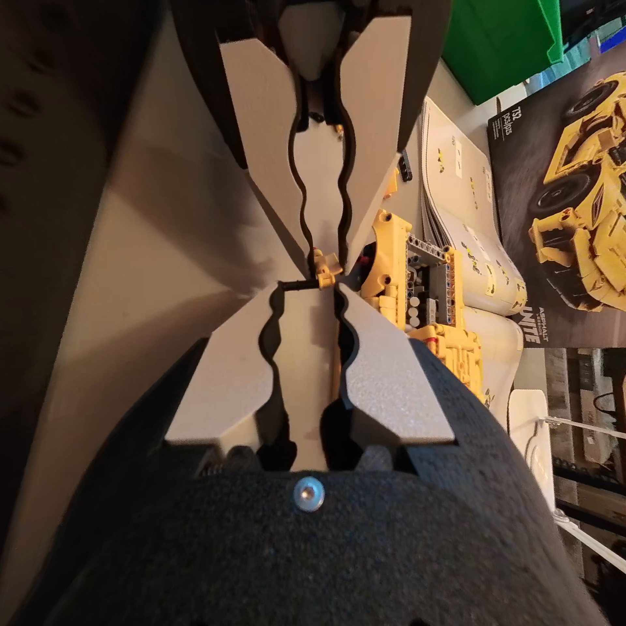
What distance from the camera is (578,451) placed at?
110.63 inches

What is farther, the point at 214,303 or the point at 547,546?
the point at 214,303

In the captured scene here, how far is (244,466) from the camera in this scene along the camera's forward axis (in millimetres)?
57

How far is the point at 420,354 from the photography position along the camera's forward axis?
0.087 m

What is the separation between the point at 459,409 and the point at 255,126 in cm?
12.2

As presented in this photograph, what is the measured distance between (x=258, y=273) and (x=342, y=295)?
0.252 feet

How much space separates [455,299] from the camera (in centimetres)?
23.1

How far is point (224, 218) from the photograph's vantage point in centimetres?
16.6

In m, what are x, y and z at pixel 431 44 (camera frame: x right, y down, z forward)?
(0.042, -0.096, 0.094)

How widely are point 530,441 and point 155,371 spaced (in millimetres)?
518

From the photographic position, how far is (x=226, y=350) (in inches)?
3.50

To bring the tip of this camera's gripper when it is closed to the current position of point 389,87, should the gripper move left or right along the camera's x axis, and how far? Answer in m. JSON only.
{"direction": "right", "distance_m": 0.030}

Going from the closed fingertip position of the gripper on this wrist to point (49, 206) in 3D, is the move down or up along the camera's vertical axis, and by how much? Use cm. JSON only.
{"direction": "up", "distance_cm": 2.8}

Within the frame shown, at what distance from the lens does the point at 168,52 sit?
6.16 inches

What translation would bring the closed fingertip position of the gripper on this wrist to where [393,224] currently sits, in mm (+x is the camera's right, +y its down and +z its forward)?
(59, -49, 39)

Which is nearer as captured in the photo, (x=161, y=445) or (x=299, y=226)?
(x=161, y=445)

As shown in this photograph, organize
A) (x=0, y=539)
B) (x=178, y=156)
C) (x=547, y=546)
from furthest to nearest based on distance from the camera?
(x=178, y=156), (x=0, y=539), (x=547, y=546)

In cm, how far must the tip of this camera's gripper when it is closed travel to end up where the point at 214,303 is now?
5.9

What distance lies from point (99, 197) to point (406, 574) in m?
0.174

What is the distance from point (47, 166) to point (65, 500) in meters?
0.140

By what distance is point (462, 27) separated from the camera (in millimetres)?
334

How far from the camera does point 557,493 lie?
2299 mm

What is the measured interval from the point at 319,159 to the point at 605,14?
3.224 metres

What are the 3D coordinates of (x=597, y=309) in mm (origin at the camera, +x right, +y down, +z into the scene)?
(369, -4, 341)

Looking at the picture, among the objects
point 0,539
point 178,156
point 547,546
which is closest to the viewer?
point 547,546

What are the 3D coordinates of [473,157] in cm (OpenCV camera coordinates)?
(24.1, -23.3, 39.4)

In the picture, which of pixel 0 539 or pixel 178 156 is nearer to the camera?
pixel 0 539
